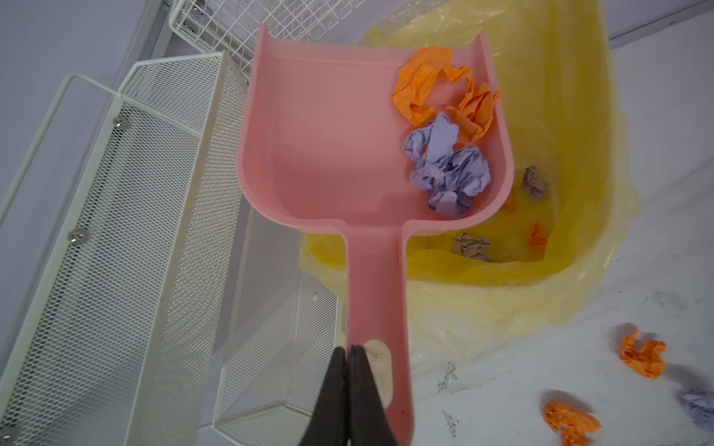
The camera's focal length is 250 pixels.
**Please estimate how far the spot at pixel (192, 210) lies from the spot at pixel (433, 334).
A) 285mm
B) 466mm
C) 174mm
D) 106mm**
C

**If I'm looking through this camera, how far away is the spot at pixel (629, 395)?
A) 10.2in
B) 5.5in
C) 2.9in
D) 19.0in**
A

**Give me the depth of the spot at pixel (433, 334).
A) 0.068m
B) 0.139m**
B

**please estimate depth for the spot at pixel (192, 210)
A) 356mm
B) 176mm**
B

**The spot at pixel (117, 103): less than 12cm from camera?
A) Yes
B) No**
B

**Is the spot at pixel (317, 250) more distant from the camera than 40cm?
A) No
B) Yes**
A

